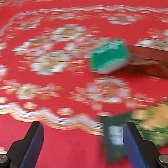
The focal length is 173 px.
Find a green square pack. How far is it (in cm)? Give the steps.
Pixel: (108, 57)
Opposite edges: (89, 66), (128, 48)
Apparent size = √((128 - 89)² + (66 - 48)²) = 43 px
Actual size ≈ 5.6 cm
Distance = focal length · actual size / apparent size = 173 · 5.6 / 43 = 22.5 cm
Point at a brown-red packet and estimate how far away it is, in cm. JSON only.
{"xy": [152, 58], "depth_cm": 20.3}
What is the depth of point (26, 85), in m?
0.240
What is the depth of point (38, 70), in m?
0.255
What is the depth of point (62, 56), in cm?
26.4
